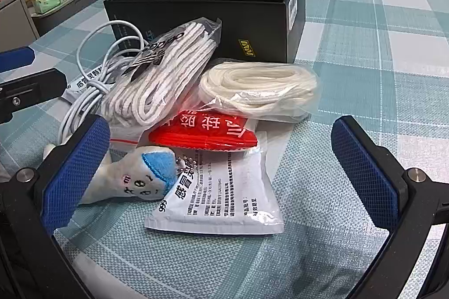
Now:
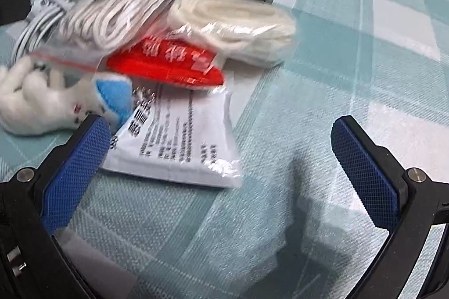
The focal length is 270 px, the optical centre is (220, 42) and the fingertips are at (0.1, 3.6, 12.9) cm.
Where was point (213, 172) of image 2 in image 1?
[256, 223]
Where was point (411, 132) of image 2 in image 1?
[441, 154]
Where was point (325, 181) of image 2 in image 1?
[362, 216]
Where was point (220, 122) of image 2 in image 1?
[258, 178]
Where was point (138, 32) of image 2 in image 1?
[173, 107]
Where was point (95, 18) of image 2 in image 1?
[133, 98]
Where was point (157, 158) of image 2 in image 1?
[203, 216]
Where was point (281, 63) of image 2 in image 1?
[308, 116]
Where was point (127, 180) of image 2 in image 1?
[177, 238]
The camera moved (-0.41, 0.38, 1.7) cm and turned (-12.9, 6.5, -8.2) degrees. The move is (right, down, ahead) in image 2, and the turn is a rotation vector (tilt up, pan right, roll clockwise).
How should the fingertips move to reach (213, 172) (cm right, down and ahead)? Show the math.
In image 1: (256, 223)
Lens distortion: too large to triangulate
Depth ≈ 11.6 cm
Right of the camera ≈ -0.3 cm
Down from the camera ≈ 6.1 cm
Offset = (right, down, depth) - fingertips = (-0.3, 6.1, 11.6) - (0.1, 3.6, 12.9) = (-0.4, 2.5, -1.3) cm
Between the fingers? no
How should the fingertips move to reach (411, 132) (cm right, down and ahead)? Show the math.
In image 1: (441, 154)
Lens distortion: too large to triangulate
Depth ≈ 14.7 cm
Right of the camera ≈ 13.4 cm
Down from the camera ≈ 6.3 cm
Offset = (right, down, depth) - fingertips = (13.4, 6.3, 14.7) - (0.1, 3.6, 12.9) = (13.3, 2.7, 1.8) cm
Between the fingers? no
